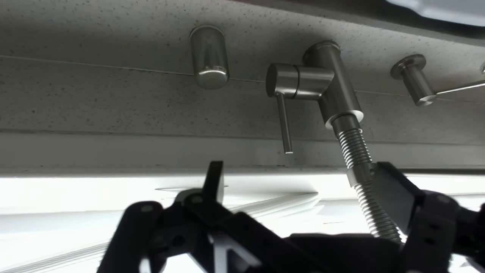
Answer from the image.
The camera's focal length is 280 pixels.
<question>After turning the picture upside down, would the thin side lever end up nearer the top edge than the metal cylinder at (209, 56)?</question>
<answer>Yes.</answer>
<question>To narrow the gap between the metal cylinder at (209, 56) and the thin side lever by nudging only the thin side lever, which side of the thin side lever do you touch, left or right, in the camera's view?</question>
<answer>Right.</answer>
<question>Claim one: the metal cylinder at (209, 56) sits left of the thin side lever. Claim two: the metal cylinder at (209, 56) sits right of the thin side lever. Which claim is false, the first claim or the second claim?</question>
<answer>The second claim.</answer>
